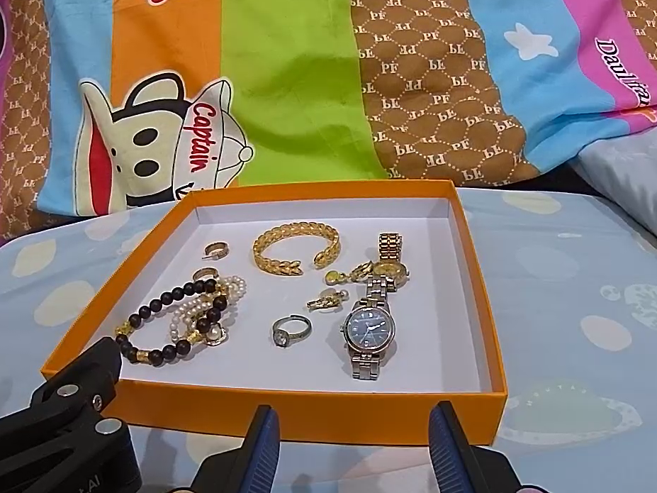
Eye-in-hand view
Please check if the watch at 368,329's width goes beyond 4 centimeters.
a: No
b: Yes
a
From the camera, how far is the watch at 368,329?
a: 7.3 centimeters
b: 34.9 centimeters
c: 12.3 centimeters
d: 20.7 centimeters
d
